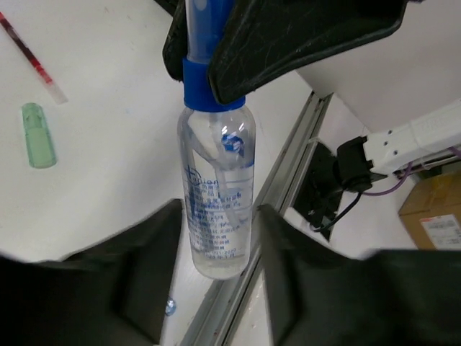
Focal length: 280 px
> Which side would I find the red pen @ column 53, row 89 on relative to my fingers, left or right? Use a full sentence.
In the photo, the red pen @ column 53, row 89 is found to the left of the gripper.
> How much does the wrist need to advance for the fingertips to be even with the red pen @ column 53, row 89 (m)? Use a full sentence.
For the fingertips to be even with the red pen @ column 53, row 89, the arm must advance 0.245m.
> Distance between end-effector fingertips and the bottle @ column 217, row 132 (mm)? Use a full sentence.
The distance from the fingertips to the bottle @ column 217, row 132 is 57mm.
